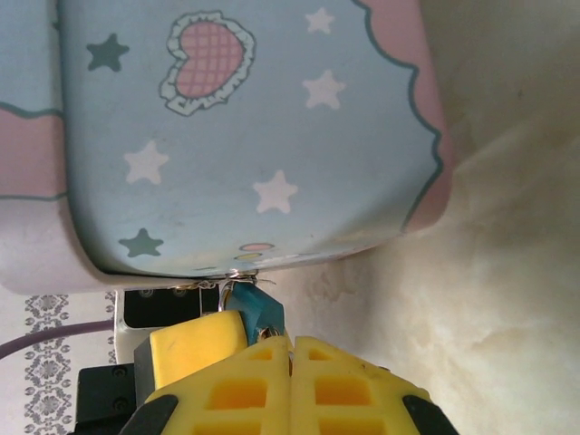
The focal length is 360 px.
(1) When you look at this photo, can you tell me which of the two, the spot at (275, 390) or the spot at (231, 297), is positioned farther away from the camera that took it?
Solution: spot at (231, 297)
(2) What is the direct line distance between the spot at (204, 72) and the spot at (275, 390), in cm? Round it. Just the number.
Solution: 6
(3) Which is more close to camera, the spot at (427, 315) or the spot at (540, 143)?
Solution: spot at (540, 143)
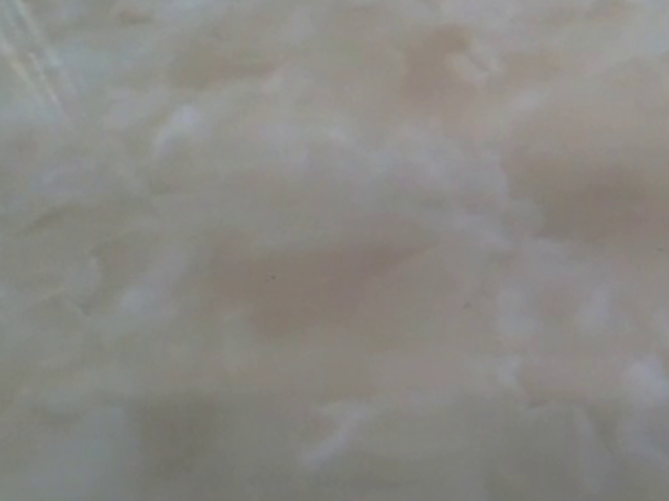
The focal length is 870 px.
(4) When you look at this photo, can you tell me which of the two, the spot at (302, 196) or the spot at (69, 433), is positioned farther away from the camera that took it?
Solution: spot at (302, 196)
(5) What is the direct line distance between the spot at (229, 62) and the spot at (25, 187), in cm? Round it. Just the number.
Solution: 7
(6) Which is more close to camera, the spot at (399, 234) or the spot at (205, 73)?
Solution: spot at (399, 234)
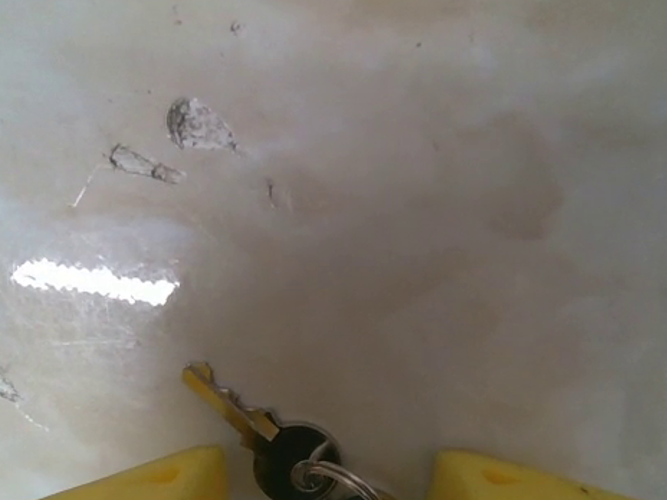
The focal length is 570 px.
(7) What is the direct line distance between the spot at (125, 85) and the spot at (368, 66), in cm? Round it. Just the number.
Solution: 3
